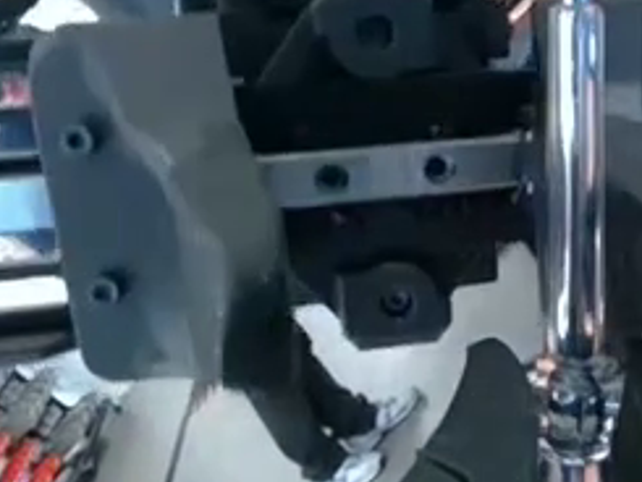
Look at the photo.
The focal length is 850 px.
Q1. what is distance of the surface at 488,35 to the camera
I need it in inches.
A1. 6.6 in

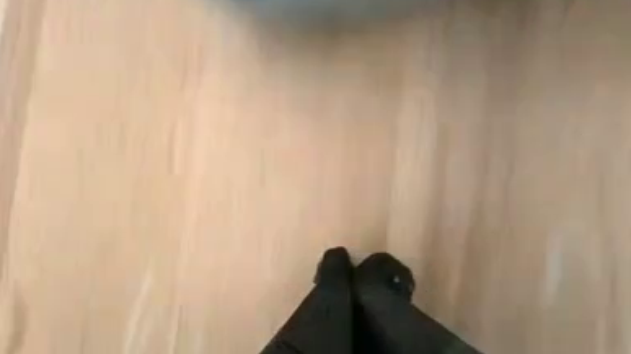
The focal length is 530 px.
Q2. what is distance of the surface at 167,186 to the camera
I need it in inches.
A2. 4.3 in

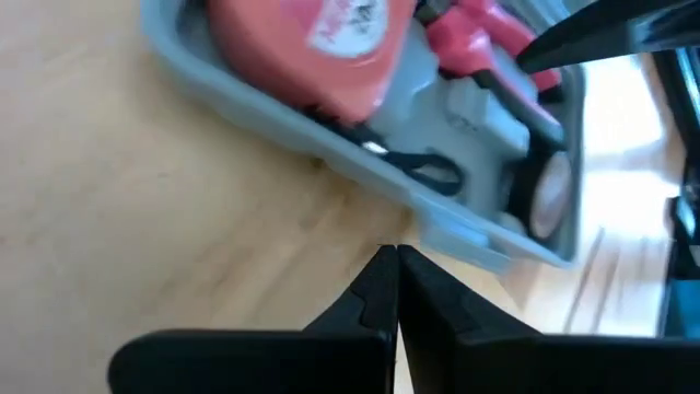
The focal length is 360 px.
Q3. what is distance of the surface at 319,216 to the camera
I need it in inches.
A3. 4.8 in

